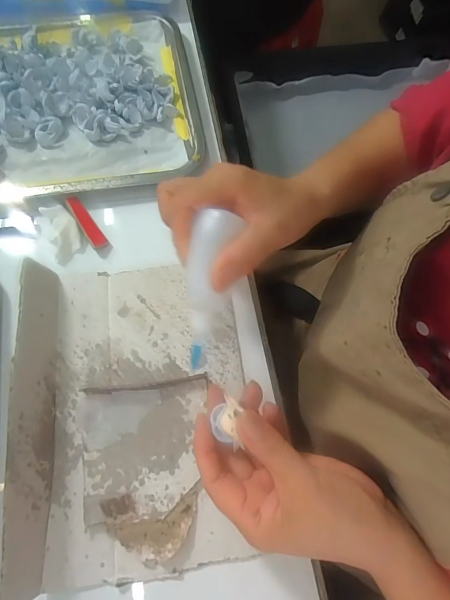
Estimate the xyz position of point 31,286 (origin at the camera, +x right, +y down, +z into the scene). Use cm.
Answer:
(-15.7, -1.1, 29.6)

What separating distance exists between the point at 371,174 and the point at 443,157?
65mm

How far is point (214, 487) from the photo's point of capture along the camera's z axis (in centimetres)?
24.5

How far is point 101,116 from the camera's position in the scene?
1.253 ft

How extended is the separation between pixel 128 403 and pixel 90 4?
0.489 m

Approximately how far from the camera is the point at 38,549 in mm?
257

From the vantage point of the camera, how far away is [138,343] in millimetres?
327

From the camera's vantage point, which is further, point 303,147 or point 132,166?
point 303,147

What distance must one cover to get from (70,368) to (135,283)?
93 mm

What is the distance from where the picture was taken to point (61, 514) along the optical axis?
27.7cm

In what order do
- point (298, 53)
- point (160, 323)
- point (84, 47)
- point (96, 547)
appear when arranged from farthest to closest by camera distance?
point (298, 53), point (84, 47), point (160, 323), point (96, 547)

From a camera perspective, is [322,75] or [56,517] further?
[322,75]

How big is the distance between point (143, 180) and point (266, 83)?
1.670 ft

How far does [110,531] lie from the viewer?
27.6 cm

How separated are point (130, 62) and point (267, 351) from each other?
36.7 centimetres

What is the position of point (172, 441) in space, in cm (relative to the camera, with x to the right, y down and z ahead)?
(-4.2, 11.0, 30.1)

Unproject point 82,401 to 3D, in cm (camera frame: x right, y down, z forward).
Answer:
(-11.5, 8.1, 30.1)

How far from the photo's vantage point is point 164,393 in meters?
0.312

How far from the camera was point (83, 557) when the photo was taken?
0.889 feet

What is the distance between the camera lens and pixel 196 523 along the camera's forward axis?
0.932 ft

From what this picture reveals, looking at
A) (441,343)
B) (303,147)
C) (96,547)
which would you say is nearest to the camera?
(441,343)

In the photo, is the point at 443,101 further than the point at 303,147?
No

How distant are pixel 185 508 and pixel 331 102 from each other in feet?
2.648
